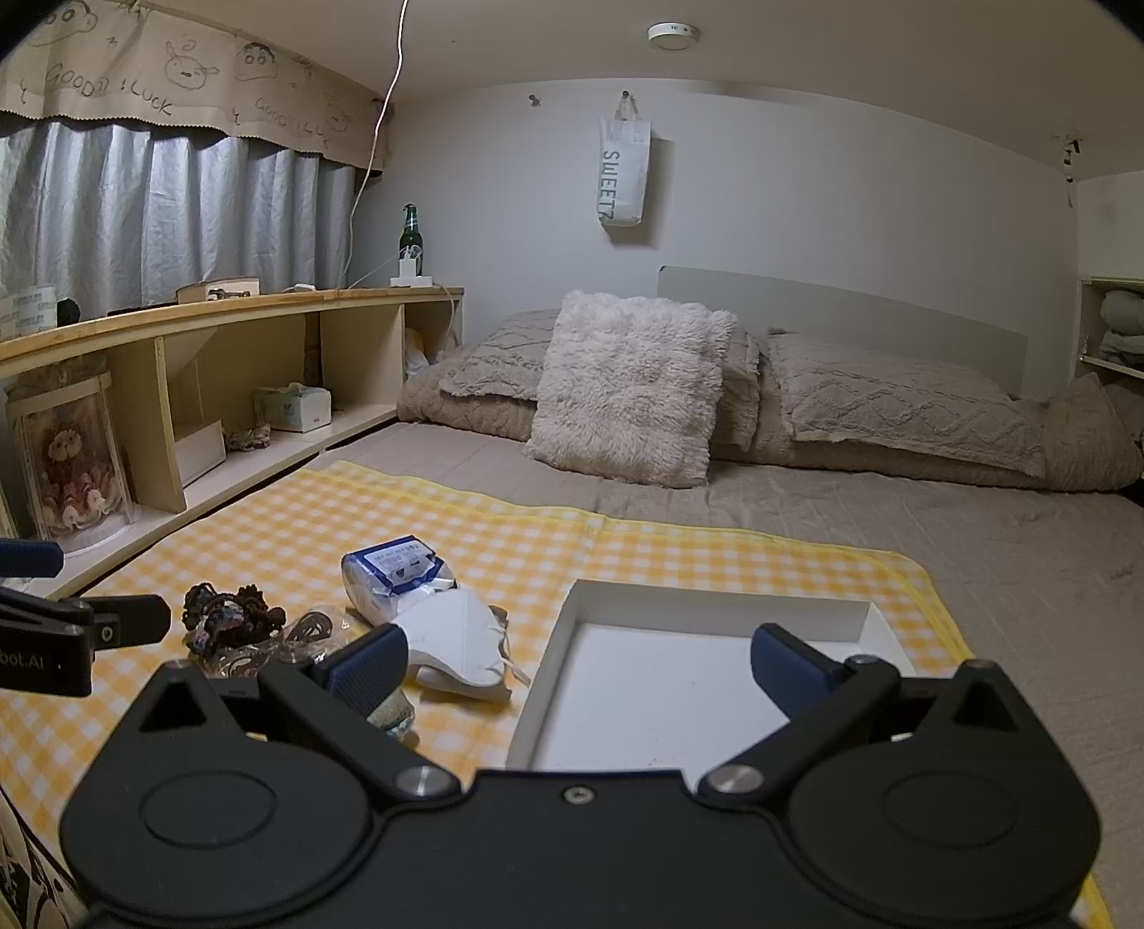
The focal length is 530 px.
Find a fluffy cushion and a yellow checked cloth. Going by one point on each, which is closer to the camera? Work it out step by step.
Fluffy cushion: at (629, 388), depth ≈ 96.1 cm
Yellow checked cloth: at (284, 540), depth ≈ 62.1 cm
Depths: 62.1 < 96.1
Closer to the camera: yellow checked cloth
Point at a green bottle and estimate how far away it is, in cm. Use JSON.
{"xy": [411, 240], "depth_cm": 136.8}
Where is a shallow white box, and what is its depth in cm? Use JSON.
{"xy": [645, 679], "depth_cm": 46.3}
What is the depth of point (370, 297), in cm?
100.4
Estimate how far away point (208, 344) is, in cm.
81.1
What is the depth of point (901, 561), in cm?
67.2
